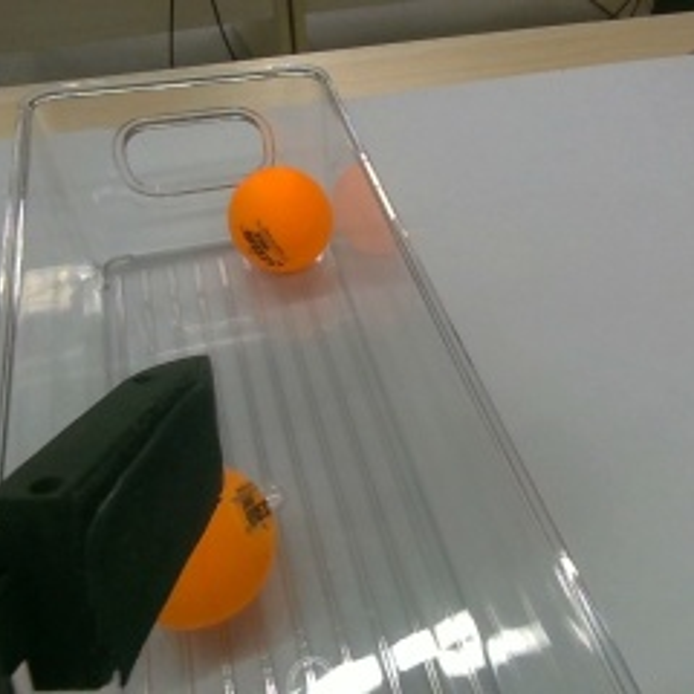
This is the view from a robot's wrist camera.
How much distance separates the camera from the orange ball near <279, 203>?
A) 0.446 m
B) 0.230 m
B
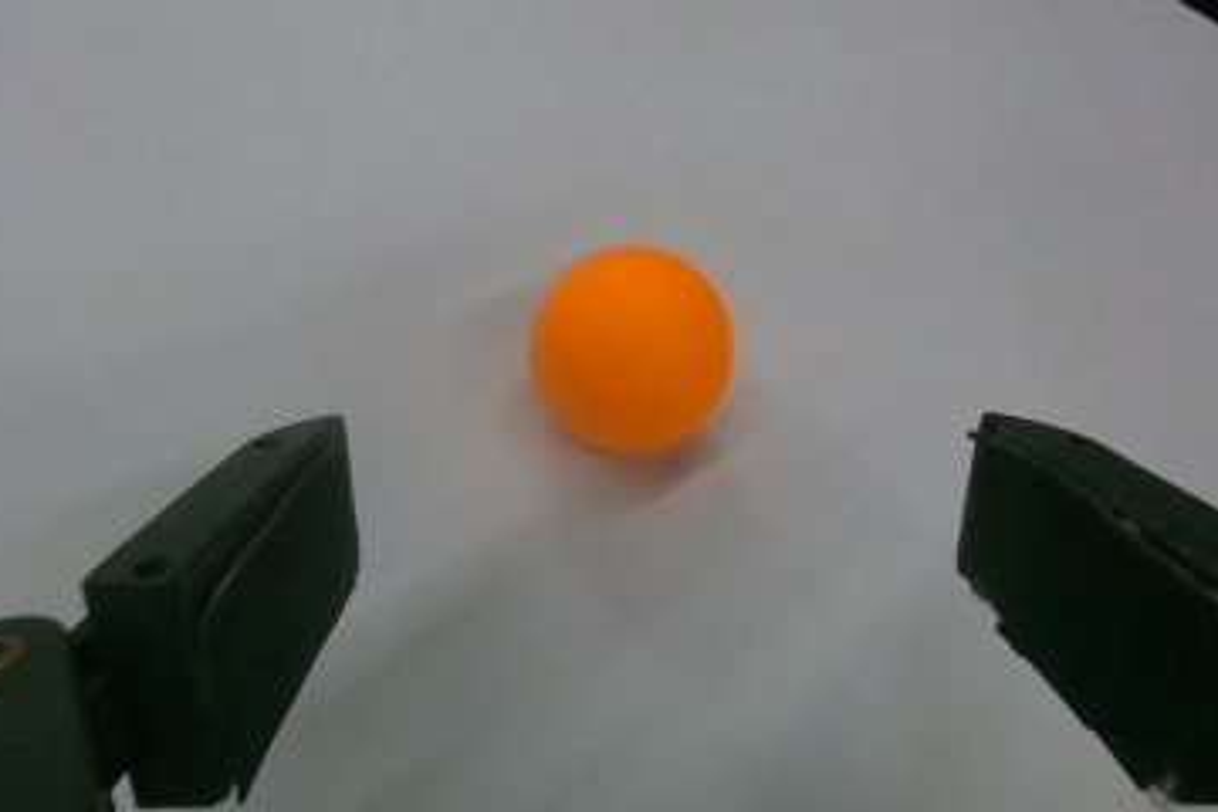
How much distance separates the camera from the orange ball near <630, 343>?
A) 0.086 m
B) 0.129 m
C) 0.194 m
B
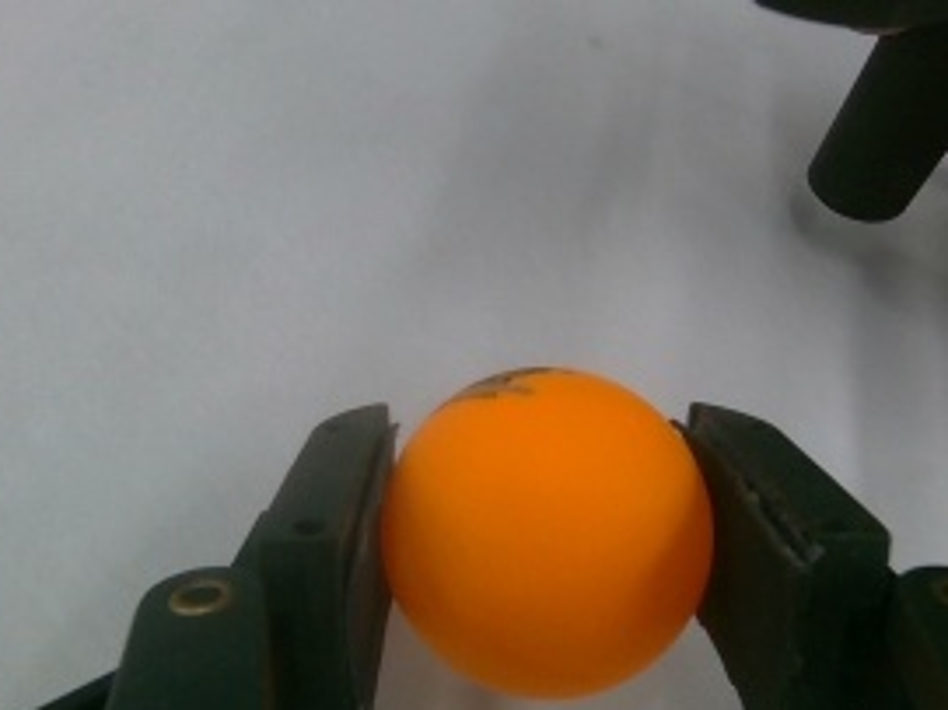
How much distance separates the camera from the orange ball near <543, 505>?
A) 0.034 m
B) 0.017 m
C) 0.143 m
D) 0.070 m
D
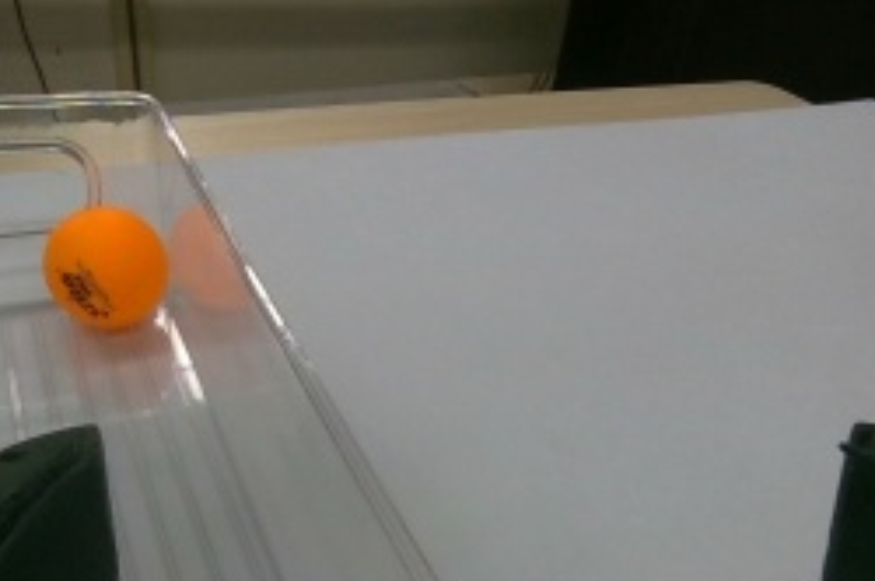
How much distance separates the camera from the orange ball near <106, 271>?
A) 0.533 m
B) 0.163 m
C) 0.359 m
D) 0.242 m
D
